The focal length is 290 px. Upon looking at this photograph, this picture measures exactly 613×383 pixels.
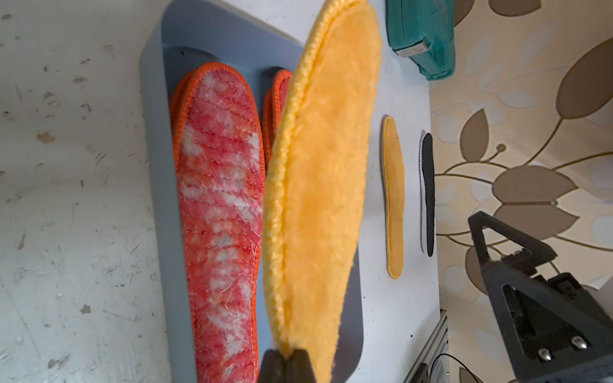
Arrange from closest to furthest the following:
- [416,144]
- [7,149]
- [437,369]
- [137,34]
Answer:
1. [7,149]
2. [137,34]
3. [416,144]
4. [437,369]

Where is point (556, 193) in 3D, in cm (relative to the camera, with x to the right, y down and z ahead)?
(50.6, 0.4, 62.4)

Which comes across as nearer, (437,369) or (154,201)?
(154,201)

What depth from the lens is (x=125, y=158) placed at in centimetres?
15.5

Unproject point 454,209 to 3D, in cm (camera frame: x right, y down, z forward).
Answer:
(35.7, 4.2, 73.0)

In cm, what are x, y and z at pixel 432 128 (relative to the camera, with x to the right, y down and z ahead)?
(31.1, -14.5, 74.6)

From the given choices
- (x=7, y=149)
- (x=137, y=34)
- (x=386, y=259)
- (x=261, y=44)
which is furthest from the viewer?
(x=386, y=259)

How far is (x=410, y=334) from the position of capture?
0.52 m

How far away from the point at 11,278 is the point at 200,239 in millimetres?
84

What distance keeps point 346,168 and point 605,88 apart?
0.72 metres

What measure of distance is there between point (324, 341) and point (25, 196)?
143 millimetres

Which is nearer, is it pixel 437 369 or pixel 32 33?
pixel 32 33

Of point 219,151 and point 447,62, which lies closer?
point 219,151

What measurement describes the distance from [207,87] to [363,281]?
0.984 ft

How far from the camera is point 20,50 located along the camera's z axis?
122 mm

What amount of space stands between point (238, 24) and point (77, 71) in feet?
0.30

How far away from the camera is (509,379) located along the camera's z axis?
2.232ft

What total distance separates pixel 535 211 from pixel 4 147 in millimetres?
812

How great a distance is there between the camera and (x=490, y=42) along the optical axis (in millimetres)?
672

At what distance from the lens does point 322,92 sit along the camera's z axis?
0.336ft

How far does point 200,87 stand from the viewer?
0.17 meters

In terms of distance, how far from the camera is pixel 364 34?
0.392ft

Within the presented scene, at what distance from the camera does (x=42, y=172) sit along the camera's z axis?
0.412ft
